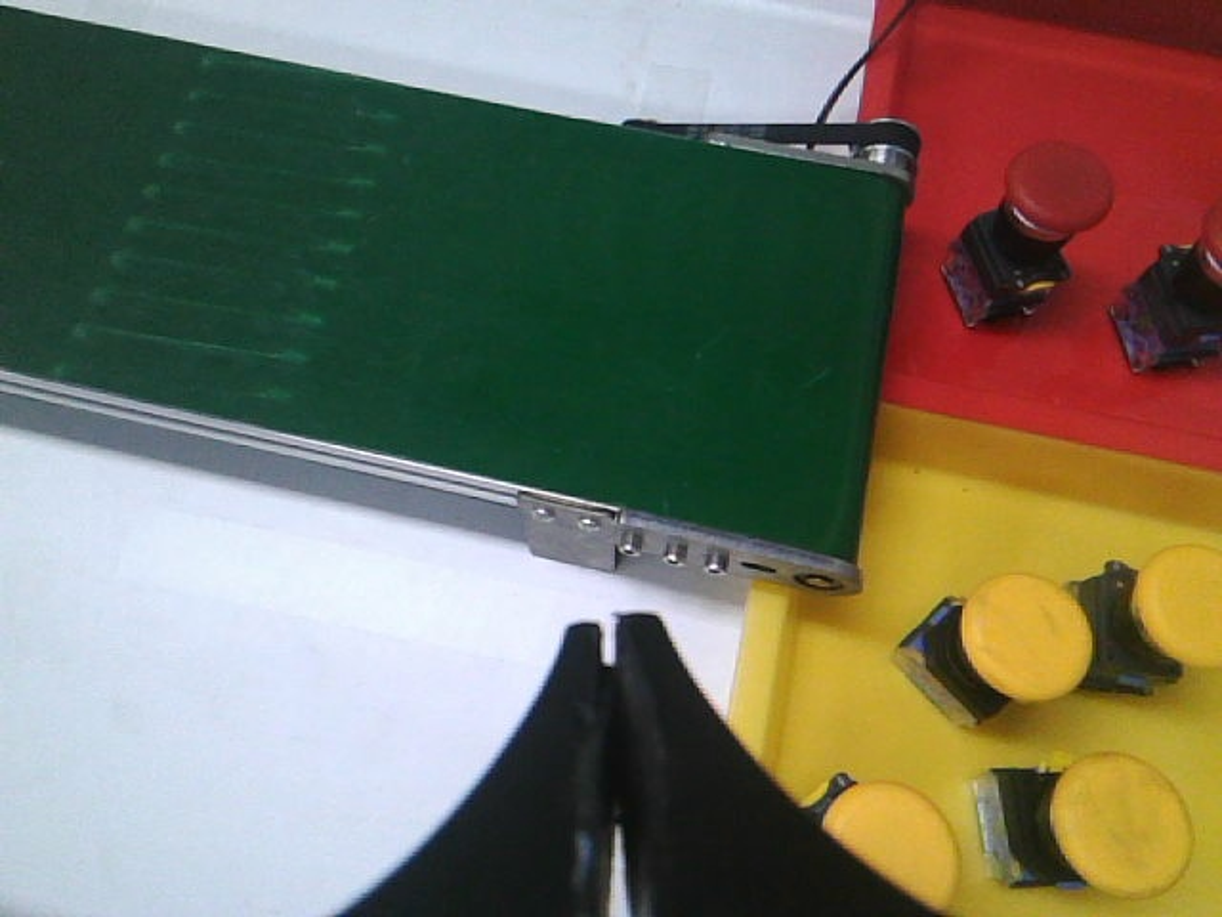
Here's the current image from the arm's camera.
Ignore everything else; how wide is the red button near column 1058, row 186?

The red button near column 1058, row 186: about 3.6 centimeters.

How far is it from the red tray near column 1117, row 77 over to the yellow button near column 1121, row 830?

It comes to 35.5 centimeters.

